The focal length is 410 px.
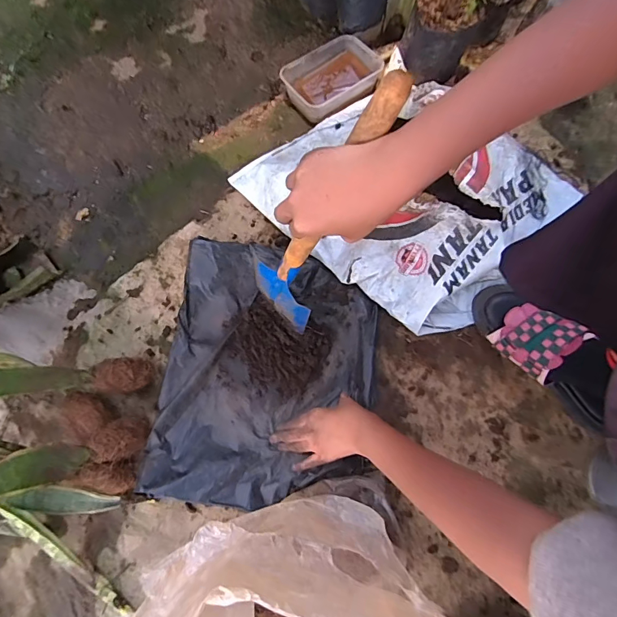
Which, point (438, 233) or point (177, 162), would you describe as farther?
point (177, 162)

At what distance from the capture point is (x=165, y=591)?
37.6 centimetres

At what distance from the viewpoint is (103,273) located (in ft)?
2.332

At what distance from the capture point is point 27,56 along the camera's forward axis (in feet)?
2.864

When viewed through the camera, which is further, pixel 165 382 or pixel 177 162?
pixel 177 162

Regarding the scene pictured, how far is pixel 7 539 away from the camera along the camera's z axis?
0.601 metres

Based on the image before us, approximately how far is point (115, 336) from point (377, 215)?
1.702 feet

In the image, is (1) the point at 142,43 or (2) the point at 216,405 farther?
(1) the point at 142,43

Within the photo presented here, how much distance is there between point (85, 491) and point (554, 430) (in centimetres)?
70.2

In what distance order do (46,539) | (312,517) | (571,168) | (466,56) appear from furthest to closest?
1. (466,56)
2. (571,168)
3. (46,539)
4. (312,517)

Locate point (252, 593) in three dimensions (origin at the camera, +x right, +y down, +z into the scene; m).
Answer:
(-0.044, 0.224, 0.322)

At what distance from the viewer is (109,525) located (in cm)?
60.1

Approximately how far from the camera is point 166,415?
613 millimetres

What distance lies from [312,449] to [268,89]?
2.241 feet

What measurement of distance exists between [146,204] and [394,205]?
1.813 feet

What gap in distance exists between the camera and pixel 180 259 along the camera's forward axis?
699mm

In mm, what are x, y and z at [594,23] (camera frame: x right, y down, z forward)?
(188, -187, 269)

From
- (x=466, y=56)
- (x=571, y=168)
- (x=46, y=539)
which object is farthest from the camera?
(x=466, y=56)

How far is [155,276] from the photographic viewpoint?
0.692 metres

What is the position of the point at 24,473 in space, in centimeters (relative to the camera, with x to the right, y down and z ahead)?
(-34.2, 19.9, 49.4)

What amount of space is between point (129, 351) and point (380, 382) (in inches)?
16.08

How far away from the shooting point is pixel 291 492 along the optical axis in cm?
59.4

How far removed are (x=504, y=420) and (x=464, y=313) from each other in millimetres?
171
